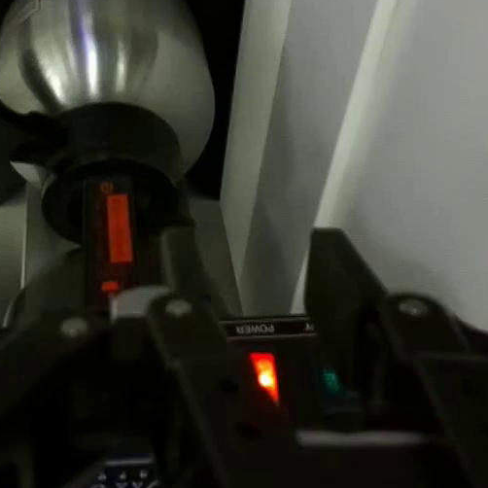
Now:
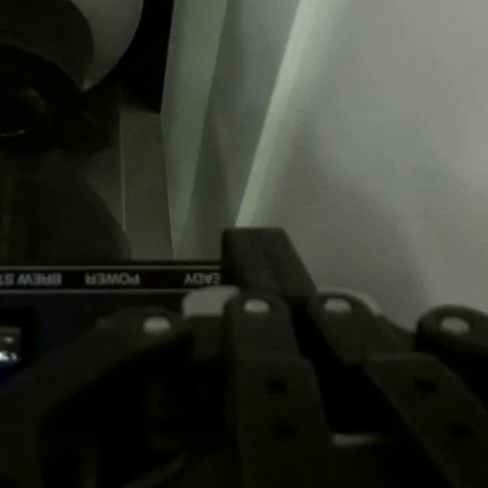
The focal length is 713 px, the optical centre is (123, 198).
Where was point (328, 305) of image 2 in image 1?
on the gripper
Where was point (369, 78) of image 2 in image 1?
[409, 172]
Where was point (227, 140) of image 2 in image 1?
[280, 221]
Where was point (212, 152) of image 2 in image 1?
[264, 231]
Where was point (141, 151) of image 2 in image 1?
[209, 233]
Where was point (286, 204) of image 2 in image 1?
hidden
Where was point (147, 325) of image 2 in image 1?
on the gripper
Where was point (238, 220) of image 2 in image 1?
[296, 289]
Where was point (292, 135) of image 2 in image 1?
[342, 216]
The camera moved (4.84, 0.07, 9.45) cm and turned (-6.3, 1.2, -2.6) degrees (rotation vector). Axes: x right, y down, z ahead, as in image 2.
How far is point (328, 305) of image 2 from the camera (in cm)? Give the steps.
In image 1: it moves with the camera, so can't triangulate
Depth ≈ 12.8 cm
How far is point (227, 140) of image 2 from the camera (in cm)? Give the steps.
In image 1: (280, 221)
Lens distortion: small
With the camera's turn undone = (280, 221) rotated by (6.3, -1.2, 2.6) degrees = (265, 149)
Parallax in x = 265 - 227 = 38 px
Pixels from centre = 265 - 123 = 142 px
Depth = (focal length × move right - pixels from centre × move ahead) / parallax = (713 × 4.84 - 142 × 9.45) / 38 = (3450.92 - 1341.9) / 38 = 2109.02 / 38 = 55.5 cm
